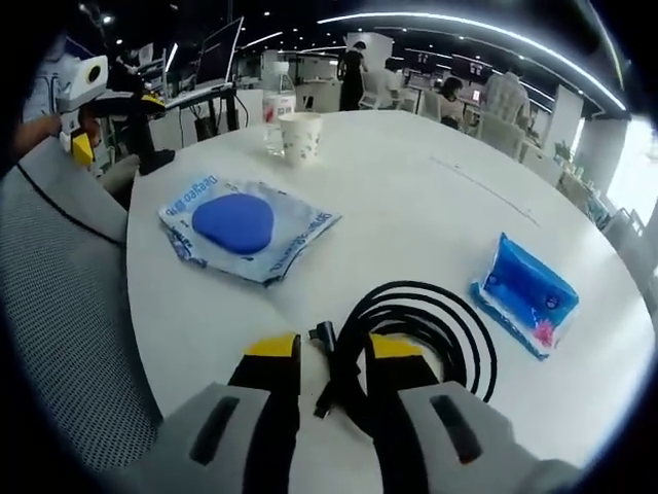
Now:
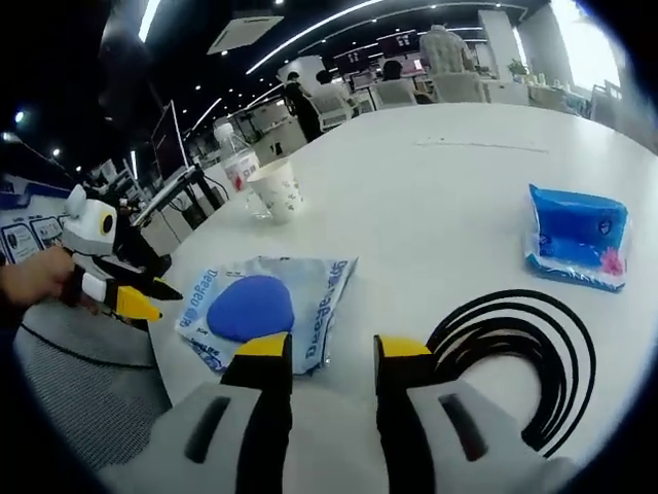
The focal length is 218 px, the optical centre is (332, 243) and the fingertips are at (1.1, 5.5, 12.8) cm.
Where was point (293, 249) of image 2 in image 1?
[292, 188]
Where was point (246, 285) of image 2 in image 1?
[239, 200]
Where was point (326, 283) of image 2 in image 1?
[308, 224]
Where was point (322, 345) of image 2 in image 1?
[287, 265]
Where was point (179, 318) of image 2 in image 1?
[167, 206]
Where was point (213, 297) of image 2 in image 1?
[205, 199]
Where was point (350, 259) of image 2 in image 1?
[334, 215]
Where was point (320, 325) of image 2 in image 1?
[291, 251]
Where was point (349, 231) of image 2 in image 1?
[343, 195]
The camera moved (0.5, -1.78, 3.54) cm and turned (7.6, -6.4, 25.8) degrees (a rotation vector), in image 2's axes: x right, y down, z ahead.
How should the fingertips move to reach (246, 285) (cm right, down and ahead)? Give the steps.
Match in image 1: (239, 200)
Lens distortion: too large to triangulate
Depth by eye ≈ 21.6 cm
Right of the camera ≈ -9.2 cm
Down from the camera ≈ 4.5 cm
From the fingertips = (right, down, depth) - fingertips = (-9.2, 4.5, 21.6) - (1.1, 5.5, 12.8) = (-10.3, -1.0, 8.8) cm
Between the fingers? no
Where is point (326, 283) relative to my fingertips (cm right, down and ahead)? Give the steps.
Match in image 1: (308, 224)
Lens distortion: small
With the camera's turn undone = (308, 224) rotated by (-7.6, 6.4, -25.8) degrees = (332, 259)
Shift in y = 259 - 283 = -24 px
Pixels from centre = 259 - 243 = 16 px
Depth = (focal length * move down - pixels from centre * move ahead) / shift = (218 * (-1.78) - 16 * 3.54) / (-24) = (-388.04 - 56.64) / (-24) = -444.68 / (-24) = 18.5 cm
Right of the camera = (x - centre x) * depth / focal length = (326 - 332) * 18.5 / 218 = -0.5 cm
Down from the camera = (y - centre y) * depth / focal length = (283 - 243) * 18.5 / 218 = 3.4 cm
From the fingertips = (right, down, depth) - fingertips = (-0.5, 3.4, 18.5) - (1.1, 5.5, 12.8) = (-1.6, -2.1, 5.7) cm
Between the fingers? no
